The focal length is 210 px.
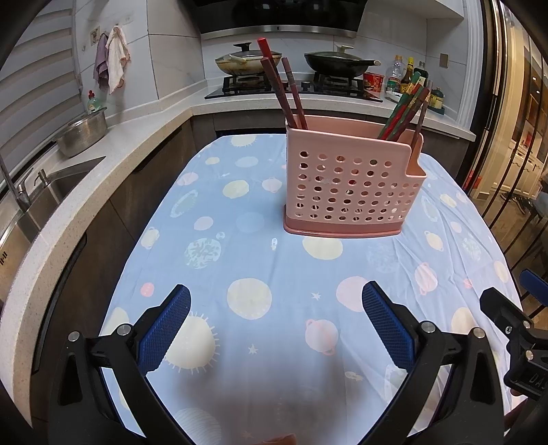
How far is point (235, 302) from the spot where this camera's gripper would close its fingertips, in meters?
0.11

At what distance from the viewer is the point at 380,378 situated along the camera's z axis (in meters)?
0.15

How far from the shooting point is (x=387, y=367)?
0.15 m

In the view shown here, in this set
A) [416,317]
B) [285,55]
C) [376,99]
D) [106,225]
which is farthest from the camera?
[285,55]

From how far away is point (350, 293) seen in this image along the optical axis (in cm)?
22.2

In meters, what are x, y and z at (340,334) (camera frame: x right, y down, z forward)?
(0.069, 0.117, 0.189)

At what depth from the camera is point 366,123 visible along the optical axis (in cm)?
22.8

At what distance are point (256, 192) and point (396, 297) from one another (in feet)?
0.88

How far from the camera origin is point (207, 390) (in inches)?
5.78

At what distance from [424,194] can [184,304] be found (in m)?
0.45

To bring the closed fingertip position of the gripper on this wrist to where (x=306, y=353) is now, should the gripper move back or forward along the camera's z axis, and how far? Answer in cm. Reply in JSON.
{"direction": "forward", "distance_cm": 4.7}

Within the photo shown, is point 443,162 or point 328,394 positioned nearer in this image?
point 328,394

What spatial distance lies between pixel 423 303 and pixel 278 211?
0.808ft

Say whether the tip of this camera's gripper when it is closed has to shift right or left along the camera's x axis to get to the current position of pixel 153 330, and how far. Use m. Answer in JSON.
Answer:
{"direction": "left", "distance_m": 0.049}

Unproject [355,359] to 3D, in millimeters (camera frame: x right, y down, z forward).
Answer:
(81, 138, 168)

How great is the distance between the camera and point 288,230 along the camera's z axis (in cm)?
28.9

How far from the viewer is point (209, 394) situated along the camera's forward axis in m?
0.14

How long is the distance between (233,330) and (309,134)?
211mm

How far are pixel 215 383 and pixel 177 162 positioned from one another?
684 mm

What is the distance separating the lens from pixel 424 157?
47.1 centimetres

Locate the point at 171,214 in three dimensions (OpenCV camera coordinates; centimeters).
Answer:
(-17.1, -1.2, 32.0)

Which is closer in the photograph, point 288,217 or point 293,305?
point 293,305

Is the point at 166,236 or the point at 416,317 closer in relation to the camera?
the point at 416,317

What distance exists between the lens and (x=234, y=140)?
0.49m

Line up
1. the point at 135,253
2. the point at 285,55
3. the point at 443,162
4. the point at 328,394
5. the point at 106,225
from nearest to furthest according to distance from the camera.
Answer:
the point at 328,394, the point at 135,253, the point at 106,225, the point at 443,162, the point at 285,55

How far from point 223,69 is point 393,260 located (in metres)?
1.00

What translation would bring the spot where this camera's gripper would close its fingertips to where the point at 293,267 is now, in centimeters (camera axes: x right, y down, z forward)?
(2.3, 2.0, 12.1)
